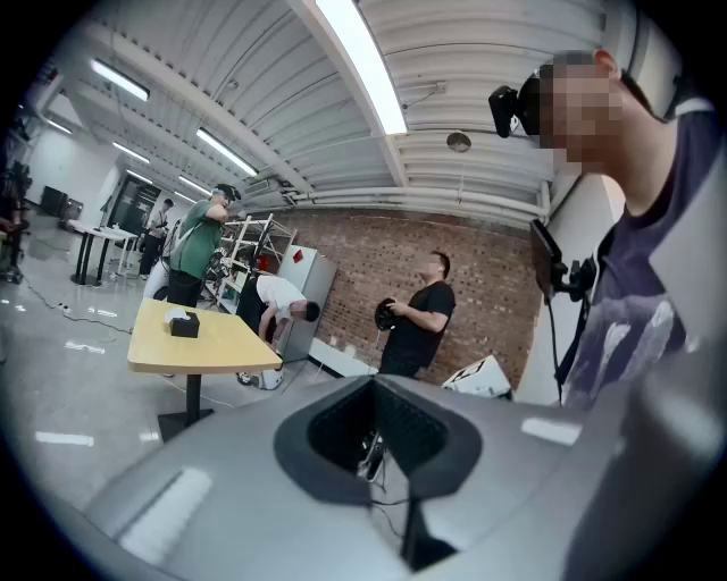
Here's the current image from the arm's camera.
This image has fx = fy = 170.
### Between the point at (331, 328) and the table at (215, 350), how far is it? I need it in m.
1.85 meters.

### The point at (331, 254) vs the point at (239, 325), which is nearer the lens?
The point at (239, 325).

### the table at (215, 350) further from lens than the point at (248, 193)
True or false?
False.

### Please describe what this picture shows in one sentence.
A fisheye view shows several people in an industrial-style room with a brick wall, a refrigerator-like cabinet and a light wooden-topped table, while a person wearing a head-mounted device stands close to the camera on the right.

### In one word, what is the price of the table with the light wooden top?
Unknown

